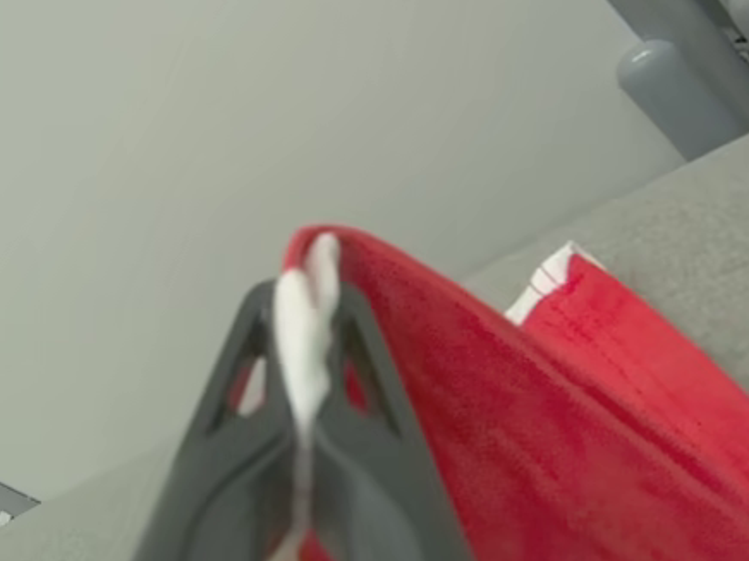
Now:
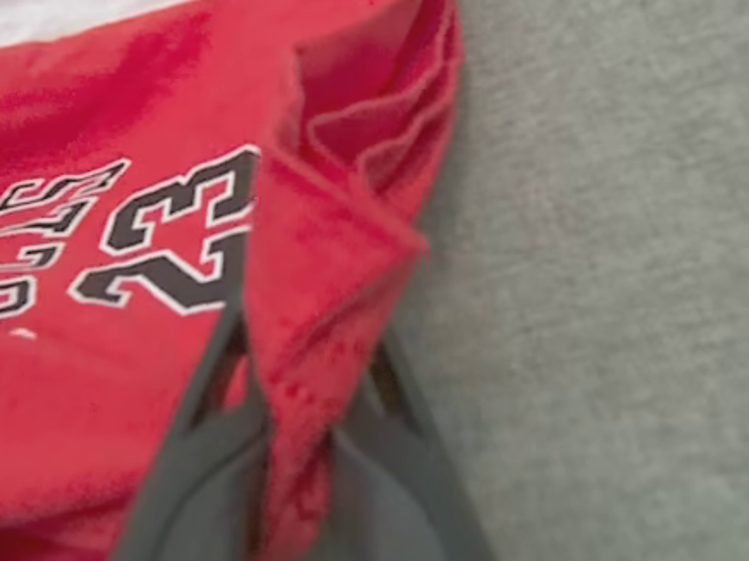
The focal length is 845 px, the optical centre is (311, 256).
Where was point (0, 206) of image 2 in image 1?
out of view
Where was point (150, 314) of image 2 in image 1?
out of view
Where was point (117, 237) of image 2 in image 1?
out of view
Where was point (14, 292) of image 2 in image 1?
out of view
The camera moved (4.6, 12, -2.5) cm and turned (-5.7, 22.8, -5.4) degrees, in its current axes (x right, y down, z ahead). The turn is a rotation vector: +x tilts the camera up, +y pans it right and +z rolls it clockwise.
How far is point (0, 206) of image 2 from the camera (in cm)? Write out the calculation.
Same point in image 1: out of view, so can't triangulate
Depth ~ 16.3 cm
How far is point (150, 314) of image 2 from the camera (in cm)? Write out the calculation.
Same point in image 1: out of view, so can't triangulate
Depth ~ 12.2 cm
